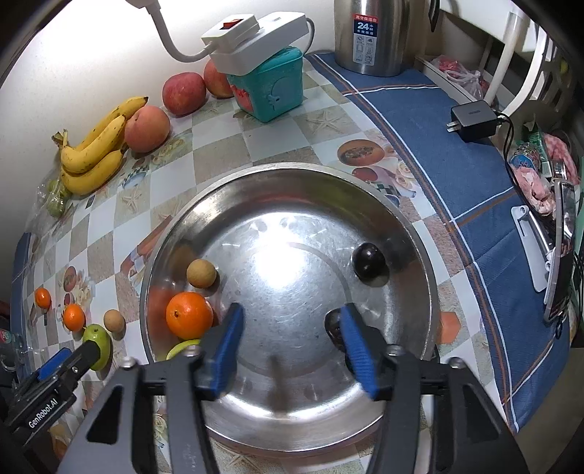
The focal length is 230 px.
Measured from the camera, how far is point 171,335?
0.165 metres

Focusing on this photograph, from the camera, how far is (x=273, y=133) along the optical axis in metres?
0.238

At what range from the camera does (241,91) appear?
0.210 meters

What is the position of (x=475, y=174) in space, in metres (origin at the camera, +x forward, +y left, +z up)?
(0.196, -0.229, 0.095)

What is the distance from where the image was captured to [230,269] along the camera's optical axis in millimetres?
192

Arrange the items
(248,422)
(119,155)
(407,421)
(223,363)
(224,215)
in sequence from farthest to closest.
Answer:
(119,155), (224,215), (248,422), (223,363), (407,421)

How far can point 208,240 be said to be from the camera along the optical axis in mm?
196

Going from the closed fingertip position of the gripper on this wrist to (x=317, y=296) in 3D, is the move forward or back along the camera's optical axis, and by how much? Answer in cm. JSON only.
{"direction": "forward", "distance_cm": 4.7}

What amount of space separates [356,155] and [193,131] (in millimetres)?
220

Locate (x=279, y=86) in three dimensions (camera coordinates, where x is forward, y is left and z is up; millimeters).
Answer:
(204, 13, 187)

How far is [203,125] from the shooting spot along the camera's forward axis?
0.263 meters

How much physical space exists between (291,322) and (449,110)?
38.2 centimetres

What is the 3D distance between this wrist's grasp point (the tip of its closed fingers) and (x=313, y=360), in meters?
0.061

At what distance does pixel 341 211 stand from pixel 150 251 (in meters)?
0.198

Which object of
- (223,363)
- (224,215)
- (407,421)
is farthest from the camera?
(224,215)

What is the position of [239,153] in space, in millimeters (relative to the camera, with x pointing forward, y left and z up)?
(232, 58, 110)

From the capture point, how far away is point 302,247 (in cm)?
19.0

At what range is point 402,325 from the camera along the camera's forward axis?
5.92 inches

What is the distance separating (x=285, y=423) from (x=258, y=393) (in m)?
0.034

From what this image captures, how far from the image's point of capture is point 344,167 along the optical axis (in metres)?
0.211

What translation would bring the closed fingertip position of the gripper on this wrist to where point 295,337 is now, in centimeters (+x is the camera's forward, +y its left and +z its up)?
(3.9, -0.2, -3.2)

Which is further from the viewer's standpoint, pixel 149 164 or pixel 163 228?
pixel 149 164

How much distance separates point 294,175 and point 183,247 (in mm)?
116

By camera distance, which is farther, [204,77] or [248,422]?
[204,77]

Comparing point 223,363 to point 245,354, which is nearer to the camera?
point 223,363

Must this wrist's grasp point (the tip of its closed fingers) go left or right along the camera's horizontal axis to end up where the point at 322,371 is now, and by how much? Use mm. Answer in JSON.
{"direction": "right", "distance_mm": 24}

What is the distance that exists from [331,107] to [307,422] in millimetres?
341
